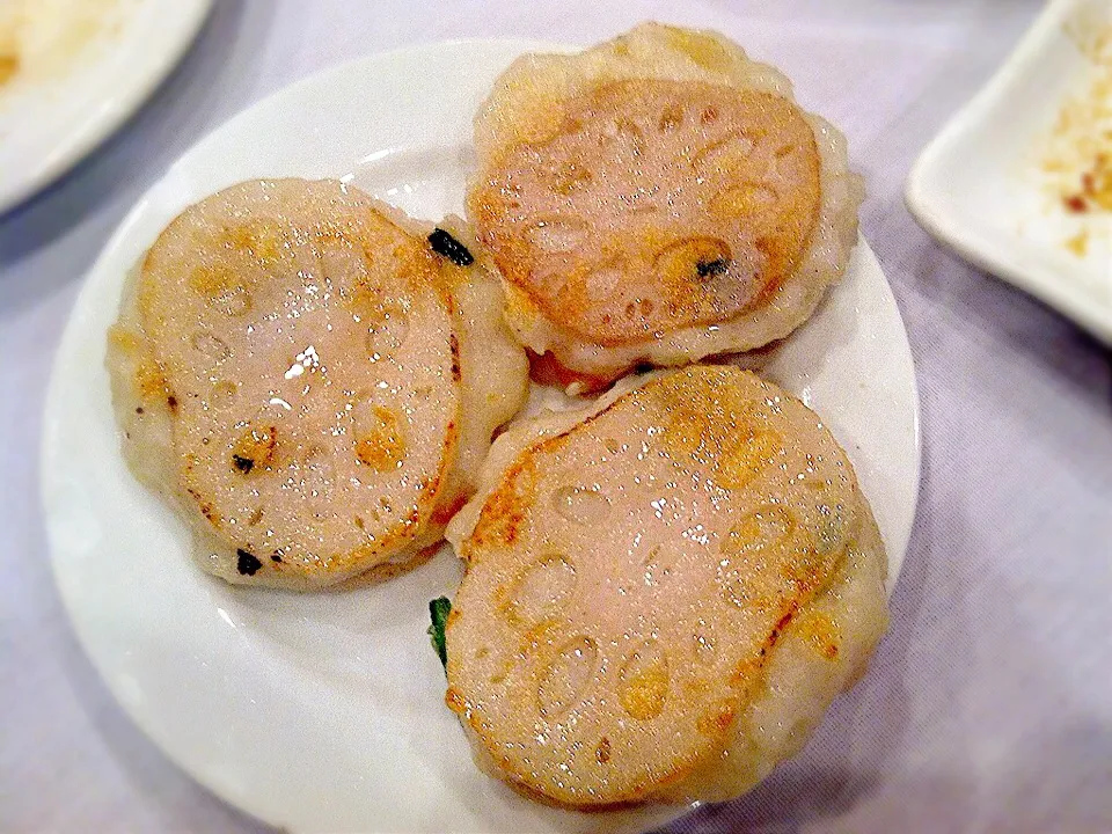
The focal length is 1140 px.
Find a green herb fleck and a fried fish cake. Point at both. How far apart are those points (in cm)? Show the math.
Green herb fleck: pixel (438, 626), depth ≈ 19.8 cm
Fried fish cake: pixel (661, 592), depth ≈ 18.6 cm
Difference in the image plane ≈ 3.9 cm
Depth difference = 19.8 - 18.6 = 1.2 cm
Distance = sqrt(difference in the image plane^2 + depth difference^2) = sqrt(3.9^2 + 1.2^2) = 4.1 cm
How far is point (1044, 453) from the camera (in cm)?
21.4
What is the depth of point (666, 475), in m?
0.192
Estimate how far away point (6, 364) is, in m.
0.234
